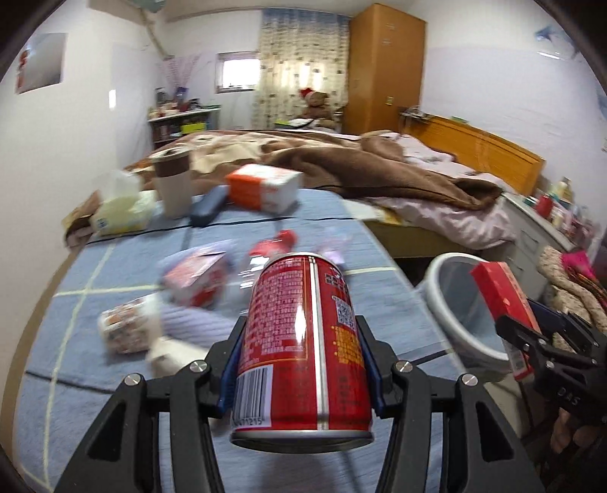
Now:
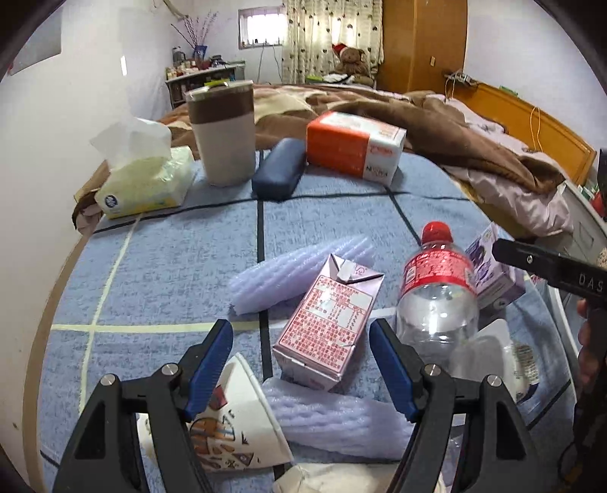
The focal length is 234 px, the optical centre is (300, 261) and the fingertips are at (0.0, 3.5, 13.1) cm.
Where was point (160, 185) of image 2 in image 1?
[133, 215]
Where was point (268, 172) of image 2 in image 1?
[199, 209]
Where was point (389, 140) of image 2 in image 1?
[278, 182]
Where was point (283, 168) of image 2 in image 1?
[209, 206]
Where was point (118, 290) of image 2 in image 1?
[103, 273]
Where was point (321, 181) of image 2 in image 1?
[234, 214]
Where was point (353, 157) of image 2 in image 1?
[254, 196]
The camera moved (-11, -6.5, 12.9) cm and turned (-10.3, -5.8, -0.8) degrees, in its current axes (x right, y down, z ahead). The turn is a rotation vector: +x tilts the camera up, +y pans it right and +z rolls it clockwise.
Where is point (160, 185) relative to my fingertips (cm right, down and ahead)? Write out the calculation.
In image 1: (133, 215)
Lens distortion: too large to triangulate
Estimated depth: about 22.9 cm
Right of the camera: about -16.4 cm
Down from the camera: about -9.0 cm
From the fingertips = (right, down, depth) - fingertips = (-16.4, -9.0, 22.9) - (0.0, 3.5, 13.1) = (-16.4, -12.5, 9.8) cm
Between the fingers? no
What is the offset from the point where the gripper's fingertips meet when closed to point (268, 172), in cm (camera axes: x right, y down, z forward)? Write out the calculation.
In image 1: (199, 209)
Lens distortion: too large to triangulate
Estimated depth: about 26.3 cm
Right of the camera: about -3.8 cm
Down from the camera: about -10.6 cm
From the fingertips = (right, down, depth) - fingertips = (-3.8, -10.6, 26.3) - (0.0, 3.5, 13.1) = (-3.8, -14.1, 13.2) cm
Between the fingers? no
